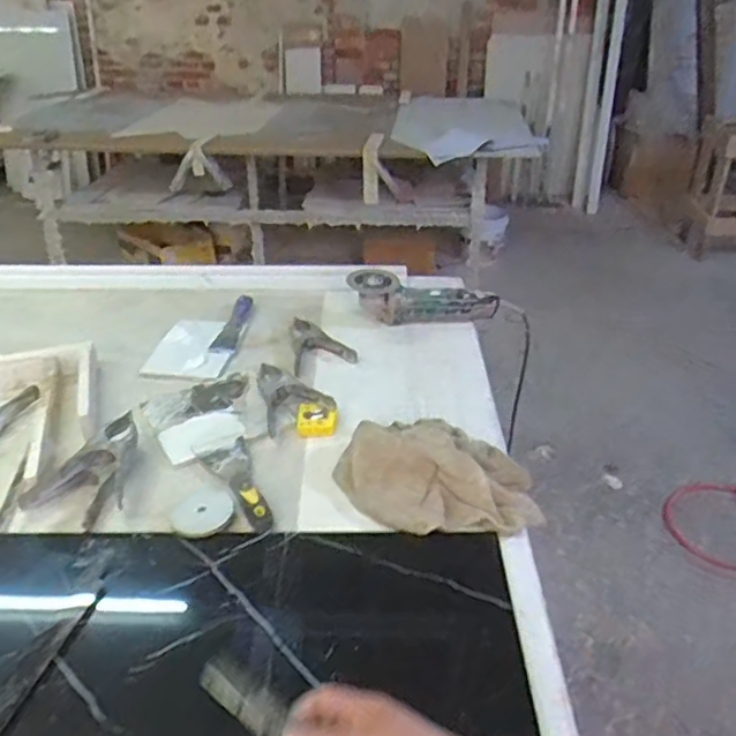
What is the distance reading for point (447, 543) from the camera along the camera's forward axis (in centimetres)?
83.6

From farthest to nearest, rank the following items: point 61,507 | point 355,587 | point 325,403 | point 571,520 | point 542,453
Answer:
point 542,453 > point 571,520 > point 325,403 > point 61,507 > point 355,587

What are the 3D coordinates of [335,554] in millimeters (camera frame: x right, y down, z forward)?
(-39, 223, 824)

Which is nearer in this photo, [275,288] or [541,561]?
[275,288]

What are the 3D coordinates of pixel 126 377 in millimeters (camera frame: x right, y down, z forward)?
(-406, 16, 1159)

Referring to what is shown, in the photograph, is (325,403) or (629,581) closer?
(325,403)

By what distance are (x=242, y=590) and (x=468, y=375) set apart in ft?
1.883

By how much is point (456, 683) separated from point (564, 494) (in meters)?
1.615

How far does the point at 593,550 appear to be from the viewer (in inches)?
79.19

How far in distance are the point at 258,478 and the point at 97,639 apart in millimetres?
300

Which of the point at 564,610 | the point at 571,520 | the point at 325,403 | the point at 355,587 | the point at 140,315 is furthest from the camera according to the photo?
the point at 571,520

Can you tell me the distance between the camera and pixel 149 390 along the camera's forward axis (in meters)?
1.141

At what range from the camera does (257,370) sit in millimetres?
1146

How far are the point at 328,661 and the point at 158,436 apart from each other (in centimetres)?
44.4

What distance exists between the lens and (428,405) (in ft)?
3.809

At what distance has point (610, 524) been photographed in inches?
84.13

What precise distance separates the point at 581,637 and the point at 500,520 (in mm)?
1123

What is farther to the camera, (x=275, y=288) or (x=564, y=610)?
(x=564, y=610)

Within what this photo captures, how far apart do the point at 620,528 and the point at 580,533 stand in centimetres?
14.7

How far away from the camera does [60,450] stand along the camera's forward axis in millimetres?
1009

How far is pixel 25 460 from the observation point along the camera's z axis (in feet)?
3.101

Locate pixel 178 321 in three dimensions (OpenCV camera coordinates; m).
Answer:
(-0.361, -0.089, 1.312)

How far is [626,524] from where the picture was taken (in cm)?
215.0
